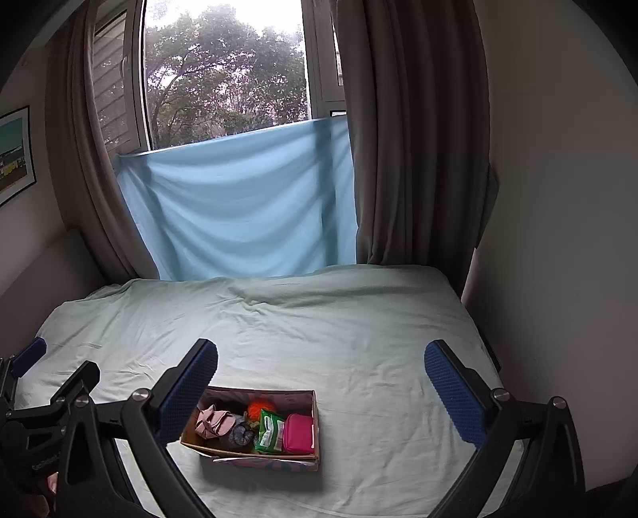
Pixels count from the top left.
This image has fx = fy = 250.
1. From the point at (217, 134), how far is the point at (479, 383)? Report lengths in meters. Roughly is fine. Just the number.
1.18
2. what is the distance from camera to the point at (510, 319) minus the distance to the point at (479, 383)
Report lengths in meters. Roughly is fine. Just the number.
0.59
3. If I'm looking through this camera, how far away is the point at (229, 183)? Report lengths in meters. Roughly is fine. Just the number.
1.00
4. How far off is the point at (449, 175) from whoever took this picture? Report lengths in meters. Roughly is fine. Just the number.
0.80
5. Checking: how far is the point at (367, 199) from my camera right now? Report lengths in meters. Roughly is fine. Just the number.
0.83
